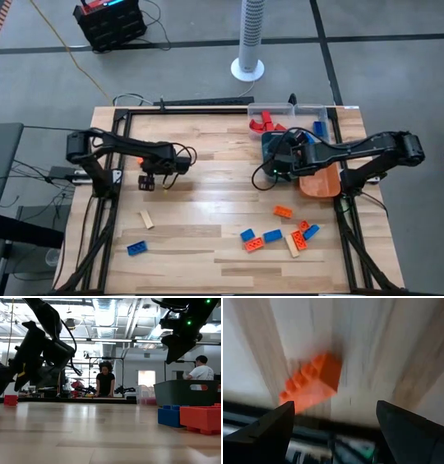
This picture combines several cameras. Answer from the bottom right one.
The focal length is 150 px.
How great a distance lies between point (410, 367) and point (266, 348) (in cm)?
13.1

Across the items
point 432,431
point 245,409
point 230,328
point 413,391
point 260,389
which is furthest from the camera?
point 245,409

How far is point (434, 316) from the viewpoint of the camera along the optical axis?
101 mm

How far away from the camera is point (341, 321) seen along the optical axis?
112mm

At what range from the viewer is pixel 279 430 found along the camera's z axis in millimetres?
76

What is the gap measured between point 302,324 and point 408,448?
107 mm

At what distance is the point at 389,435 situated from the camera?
9.3 centimetres

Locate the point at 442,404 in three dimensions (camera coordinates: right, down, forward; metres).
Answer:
(0.110, 0.024, 0.162)

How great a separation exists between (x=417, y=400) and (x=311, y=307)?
137 mm

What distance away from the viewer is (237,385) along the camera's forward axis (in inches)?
7.76

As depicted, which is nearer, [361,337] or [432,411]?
[361,337]

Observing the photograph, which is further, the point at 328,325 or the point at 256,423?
the point at 328,325

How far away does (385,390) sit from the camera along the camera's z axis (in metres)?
0.16

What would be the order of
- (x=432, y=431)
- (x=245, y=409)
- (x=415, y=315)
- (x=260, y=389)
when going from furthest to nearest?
(x=245, y=409) → (x=260, y=389) → (x=415, y=315) → (x=432, y=431)

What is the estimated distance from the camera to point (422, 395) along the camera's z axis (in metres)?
0.16

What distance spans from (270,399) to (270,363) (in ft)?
0.24

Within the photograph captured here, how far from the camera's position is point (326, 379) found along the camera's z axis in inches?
4.84

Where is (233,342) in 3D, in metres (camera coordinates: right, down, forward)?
(-0.099, -0.038, 0.141)

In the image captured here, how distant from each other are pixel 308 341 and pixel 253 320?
4.9cm

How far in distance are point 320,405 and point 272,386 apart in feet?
0.22

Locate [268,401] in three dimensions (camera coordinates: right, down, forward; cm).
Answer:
(-9.5, 3.0, 21.5)

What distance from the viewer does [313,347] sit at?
13.2cm

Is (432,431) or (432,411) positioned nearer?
(432,431)
